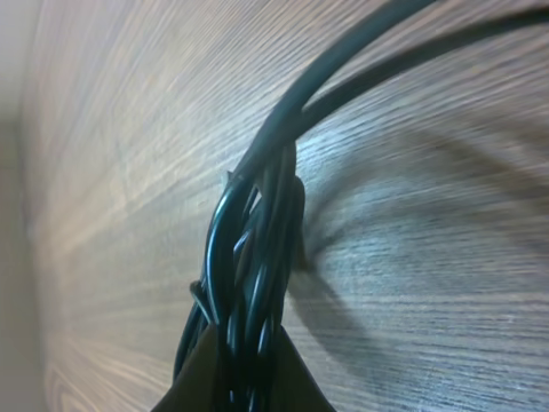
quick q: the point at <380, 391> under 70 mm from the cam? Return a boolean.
False

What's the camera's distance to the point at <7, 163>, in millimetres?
The point at <7, 163> sits about 790 mm away.

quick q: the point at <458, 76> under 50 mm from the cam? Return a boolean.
False

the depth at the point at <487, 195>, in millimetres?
The depth is 107 mm.

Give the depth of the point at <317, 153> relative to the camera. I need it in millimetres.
It's about 152 mm away.

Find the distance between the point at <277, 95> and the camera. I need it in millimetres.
It's about 166 mm away.

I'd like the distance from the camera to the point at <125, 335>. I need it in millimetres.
Around 341 mm.

